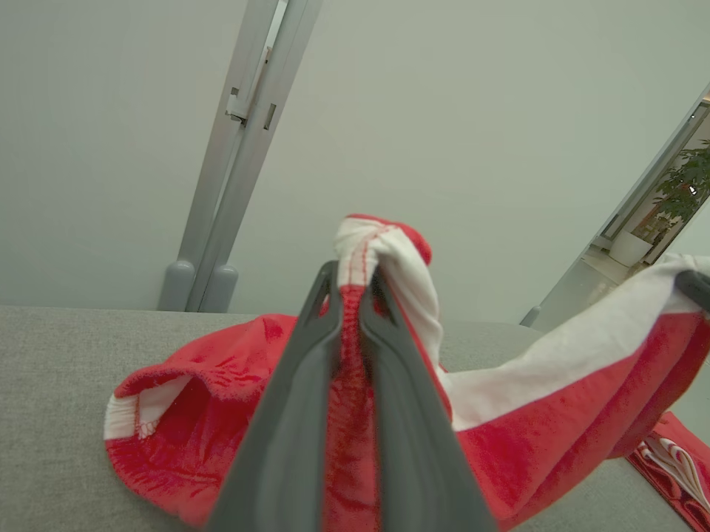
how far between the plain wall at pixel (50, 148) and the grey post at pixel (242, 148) The plain wall at pixel (50, 148) and the grey post at pixel (242, 148) are 0.219 m apart.
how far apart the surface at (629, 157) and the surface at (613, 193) Going straight from the surface at (629, 157) to the surface at (613, 193) covers 0.099 m.
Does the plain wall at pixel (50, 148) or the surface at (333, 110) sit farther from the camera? Of the plain wall at pixel (50, 148) and the surface at (333, 110), the more remote from the camera is the surface at (333, 110).
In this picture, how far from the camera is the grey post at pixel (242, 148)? The distance from the camera to the grey post at pixel (242, 148) is 0.482 m.
